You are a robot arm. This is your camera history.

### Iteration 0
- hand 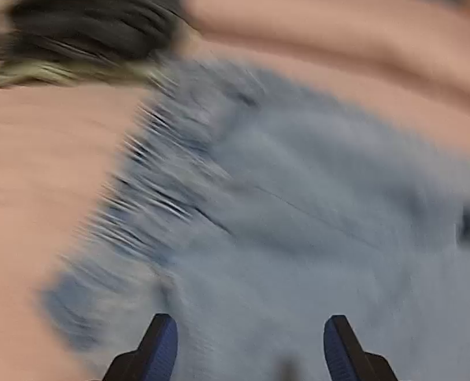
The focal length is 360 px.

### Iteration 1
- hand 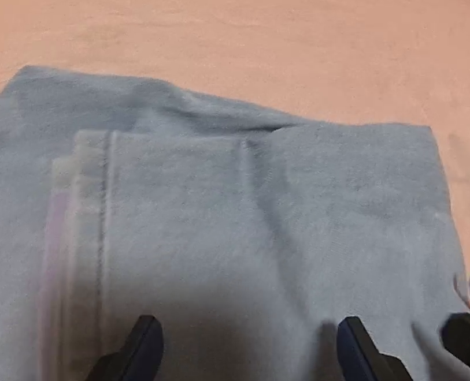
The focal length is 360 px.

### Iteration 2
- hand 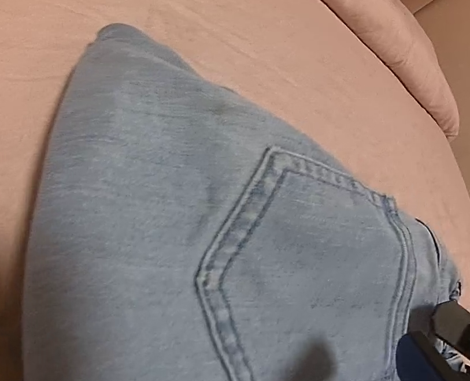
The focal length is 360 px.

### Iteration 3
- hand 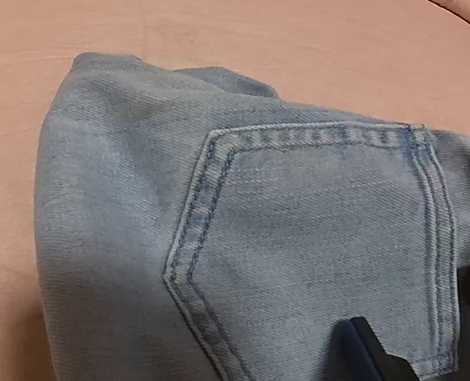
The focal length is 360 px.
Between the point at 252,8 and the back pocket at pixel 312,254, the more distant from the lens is the point at 252,8.
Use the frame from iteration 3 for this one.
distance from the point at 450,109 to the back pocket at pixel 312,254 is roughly 22.3 cm
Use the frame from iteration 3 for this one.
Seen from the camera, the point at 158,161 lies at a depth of 11.0 cm.
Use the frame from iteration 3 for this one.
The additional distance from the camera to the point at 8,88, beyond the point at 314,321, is 5.4 cm.
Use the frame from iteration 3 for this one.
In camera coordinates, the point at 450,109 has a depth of 24.7 cm.
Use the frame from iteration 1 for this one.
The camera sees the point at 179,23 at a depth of 21.1 cm.
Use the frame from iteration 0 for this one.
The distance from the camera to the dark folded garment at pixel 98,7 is 32.0 cm.
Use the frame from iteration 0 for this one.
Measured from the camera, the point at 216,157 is 25.0 cm away.
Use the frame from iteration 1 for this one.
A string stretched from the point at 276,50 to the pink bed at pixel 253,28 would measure 2.5 cm.
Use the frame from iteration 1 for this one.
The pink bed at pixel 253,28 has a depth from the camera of 22.0 cm.
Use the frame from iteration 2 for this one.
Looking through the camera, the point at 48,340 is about 9.1 cm away.
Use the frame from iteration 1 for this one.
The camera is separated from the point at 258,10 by 23.5 cm.
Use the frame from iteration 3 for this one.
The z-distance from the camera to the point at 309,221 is 10.9 cm.
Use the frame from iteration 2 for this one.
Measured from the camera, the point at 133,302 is 11.2 cm away.
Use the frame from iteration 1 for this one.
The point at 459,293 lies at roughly 14.0 cm from the camera.
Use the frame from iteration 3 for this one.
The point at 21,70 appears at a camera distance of 16.2 cm.
